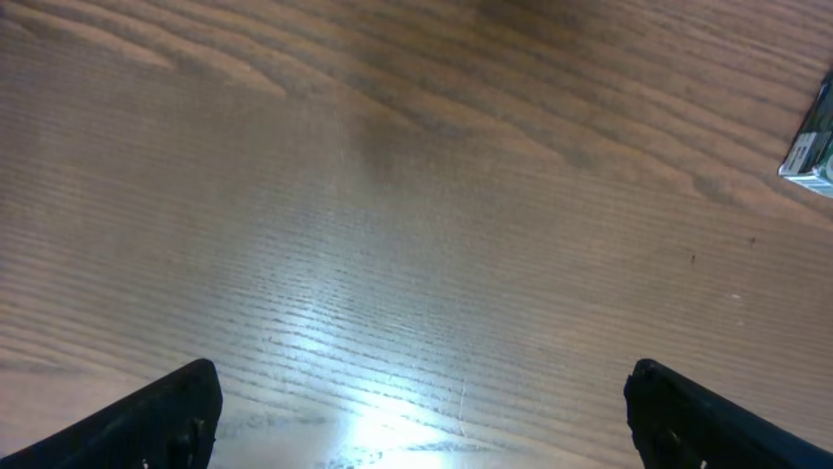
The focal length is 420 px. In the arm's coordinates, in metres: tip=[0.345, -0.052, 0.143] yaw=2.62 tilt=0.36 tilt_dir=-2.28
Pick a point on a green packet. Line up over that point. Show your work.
Green packet: pixel (805, 168)
Where the gripper would land: (399, 265)
Gap right in the image ~ 0.231 m
Gap up in the image ~ 0.059 m
Image right, in the arm's axes = (cos(yaw), sin(yaw)) = (cos(2.62), sin(2.62)) = (-0.867, 0.498)
Image up, in the arm's axes = (-sin(yaw), cos(yaw)) = (-0.498, -0.867)
Move = gap right * image right + gap up * image up = 0.231 * (-0.867, 0.498) + 0.059 * (-0.498, -0.867) = (-0.230, 0.064) m
Target = tip + move = (0.345, -0.052) + (-0.230, 0.064) = (0.115, 0.012) m
Distance to move = sqrt((-0.230)**2 + 0.064**2) = 0.239 m
Lined up before moving (within 0.02 m)? 0.239 >= 0.02, so no
